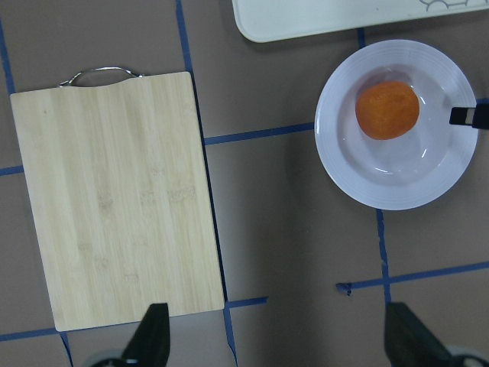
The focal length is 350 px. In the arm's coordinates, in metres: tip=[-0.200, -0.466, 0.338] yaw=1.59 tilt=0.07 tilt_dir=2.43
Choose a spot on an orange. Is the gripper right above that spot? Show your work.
Orange: at (387, 106)
Spot straight below the gripper: (246, 209)
Error right in the picture ≈ 0.173 m
Error up in the picture ≈ 0.131 m
Picture right, in the arm's axes = (cos(yaw), sin(yaw)) = (cos(1.59), sin(1.59)) = (-0.019, 1.000)
Picture up, in the arm's axes = (-sin(yaw), cos(yaw)) = (-1.000, -0.019)
Move = error right * picture right + error up * picture up = 0.173 * (-0.019, 1.000) + 0.131 * (-1.000, -0.019) = (-0.134, 0.171) m
Goal = tip + move = (-0.200, -0.466) + (-0.134, 0.171) = (-0.334, -0.295) m
Length of the move = sqrt((-0.134)^2 + 0.171^2) = 0.217 m
Lined up (within 0.02 m)? 0.217 >= 0.02, so no
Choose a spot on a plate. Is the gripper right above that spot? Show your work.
Plate: at (398, 173)
Spot straight below the gripper: (246, 209)
Error right in the picture ≈ 0.213 m
Error up in the picture ≈ 0.046 m
Picture right, in the arm's axes = (cos(yaw), sin(yaw)) = (cos(1.59), sin(1.59)) = (-0.019, 1.000)
Picture up, in the arm's axes = (-sin(yaw), cos(yaw)) = (-1.000, -0.019)
Move = error right * picture right + error up * picture up = 0.213 * (-0.019, 1.000) + 0.046 * (-1.000, -0.019) = (-0.050, 0.212) m
Goal = tip + move = (-0.200, -0.466) + (-0.050, 0.212) = (-0.250, -0.254) m
Length of the move = sqrt((-0.050)^2 + 0.212^2) = 0.218 m
Lined up (within 0.02 m)? 0.218 >= 0.02, so no
